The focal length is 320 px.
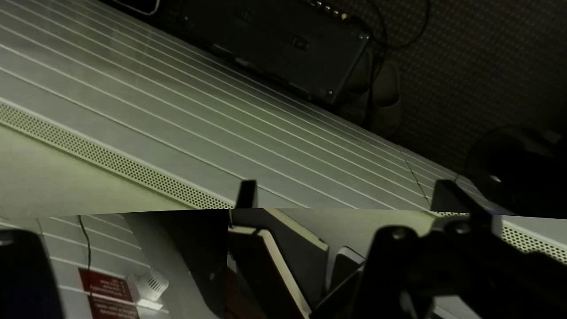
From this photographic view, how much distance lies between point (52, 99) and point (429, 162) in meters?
1.198

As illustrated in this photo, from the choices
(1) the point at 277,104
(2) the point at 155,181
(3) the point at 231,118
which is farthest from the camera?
(1) the point at 277,104

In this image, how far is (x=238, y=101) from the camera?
874 mm

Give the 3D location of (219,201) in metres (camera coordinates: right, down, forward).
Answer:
(-0.096, 0.059, 0.468)

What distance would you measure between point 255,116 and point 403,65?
2.269ft

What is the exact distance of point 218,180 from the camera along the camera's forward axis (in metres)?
0.506

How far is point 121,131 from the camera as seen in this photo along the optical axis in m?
0.505

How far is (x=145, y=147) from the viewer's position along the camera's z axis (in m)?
0.497

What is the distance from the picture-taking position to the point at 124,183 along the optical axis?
46.7cm

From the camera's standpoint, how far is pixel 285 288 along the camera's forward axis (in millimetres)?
82

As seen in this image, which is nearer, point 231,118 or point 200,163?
point 200,163

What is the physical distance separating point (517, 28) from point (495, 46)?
0.268 ft

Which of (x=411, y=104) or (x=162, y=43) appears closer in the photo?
(x=162, y=43)

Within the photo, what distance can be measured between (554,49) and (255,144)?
1162 millimetres

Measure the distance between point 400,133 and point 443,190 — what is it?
1.239m

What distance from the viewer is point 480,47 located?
45.93 inches

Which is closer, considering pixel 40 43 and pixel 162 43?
pixel 40 43

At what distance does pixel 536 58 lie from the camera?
116.4 centimetres

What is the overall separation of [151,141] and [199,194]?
0.424ft

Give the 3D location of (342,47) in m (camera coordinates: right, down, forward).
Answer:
(0.147, -0.291, 0.837)

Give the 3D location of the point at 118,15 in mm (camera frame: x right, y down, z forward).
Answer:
(-547, -479, 1069)

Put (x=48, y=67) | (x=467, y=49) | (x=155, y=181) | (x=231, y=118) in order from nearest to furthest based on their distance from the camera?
1. (x=155, y=181)
2. (x=48, y=67)
3. (x=231, y=118)
4. (x=467, y=49)

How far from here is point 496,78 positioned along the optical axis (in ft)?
3.965
